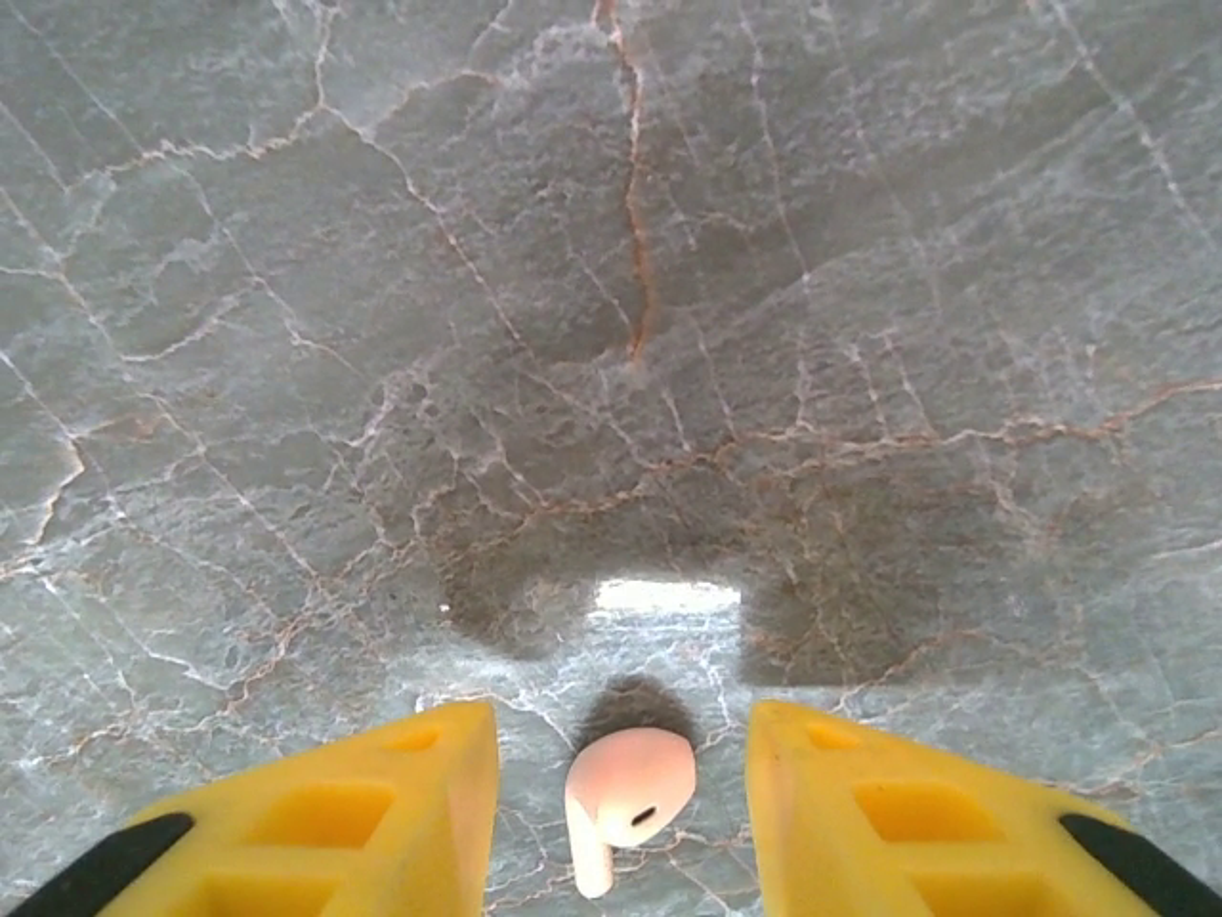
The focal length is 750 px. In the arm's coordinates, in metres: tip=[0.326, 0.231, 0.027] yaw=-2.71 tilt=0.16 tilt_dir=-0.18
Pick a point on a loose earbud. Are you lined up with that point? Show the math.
Loose earbud: pixel (627, 780)
Spot straight below the gripper: (631, 678)
Offset right in the image ≈ 0.000 m
Offset up in the image ≈ -0.011 m
Image right, in the arm's axes = (cos(yaw), sin(yaw)) = (cos(-2.71), sin(-2.71)) = (-0.908, -0.418)
Image up, in the arm's axes = (-sin(yaw), cos(yaw)) = (0.418, -0.908)
Move = offset right × image right + offset up × image up = 0.000 × (-0.908, -0.418) + (-0.011) × (0.418, -0.908) = (-0.005, 0.010) m
Target = tip + move = (0.326, 0.231) + (-0.005, 0.010) = (0.321, 0.241) m
Length of the move = √((-0.005)² + 0.010²) = 0.011 m
Lined up (within 0.02 m)? 0.011 < 0.02, so yes
